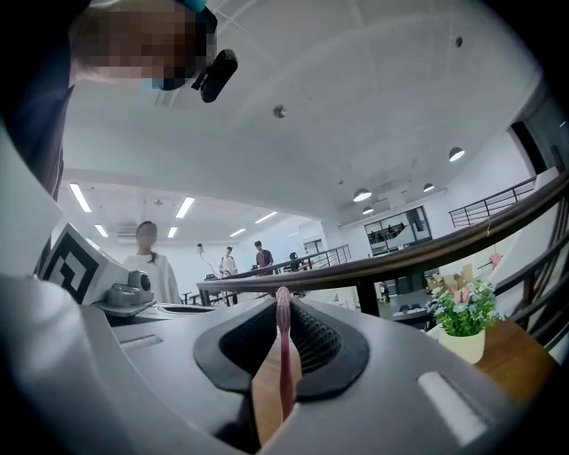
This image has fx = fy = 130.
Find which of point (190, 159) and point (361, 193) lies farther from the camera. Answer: point (361, 193)
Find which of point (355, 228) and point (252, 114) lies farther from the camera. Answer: point (355, 228)
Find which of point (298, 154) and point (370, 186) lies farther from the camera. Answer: point (370, 186)
